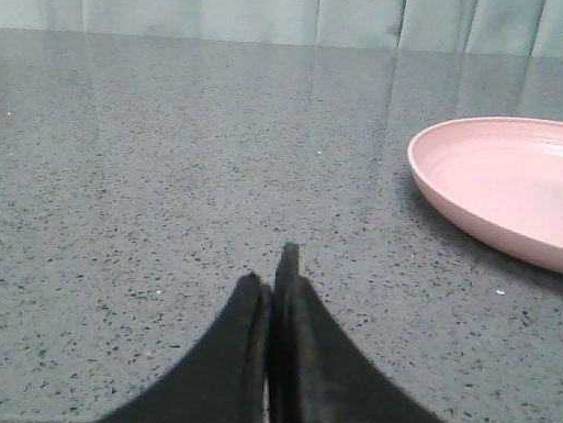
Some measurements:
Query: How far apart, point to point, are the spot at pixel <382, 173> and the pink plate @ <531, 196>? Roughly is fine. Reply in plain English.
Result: The vector from the spot at pixel <382, 173> to the pink plate @ <531, 196> has a length of 4 in.
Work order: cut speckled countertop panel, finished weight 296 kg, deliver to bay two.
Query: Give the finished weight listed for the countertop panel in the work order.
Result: 296 kg
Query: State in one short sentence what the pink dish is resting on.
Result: The pink dish is on a speckled grey surface.
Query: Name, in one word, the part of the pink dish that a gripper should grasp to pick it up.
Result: Rim
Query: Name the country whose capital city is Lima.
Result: Lima is the capital of Peru.
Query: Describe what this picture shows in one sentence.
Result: A pale pink, rounded dish sits on the right side of a speckled grey surface, with a dark gripper tip reaching in from the bottom edge.
